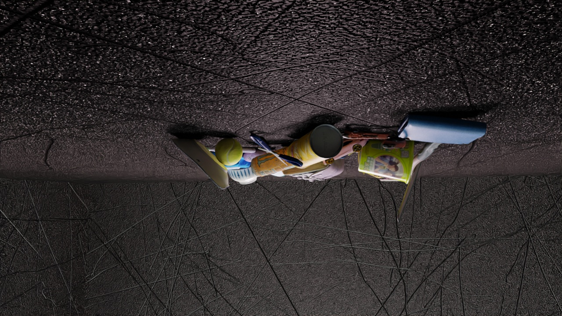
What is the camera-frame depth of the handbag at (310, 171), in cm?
118.1
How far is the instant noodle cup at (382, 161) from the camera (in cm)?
98.9
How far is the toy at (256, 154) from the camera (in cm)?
118.5
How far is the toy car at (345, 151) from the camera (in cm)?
91.2
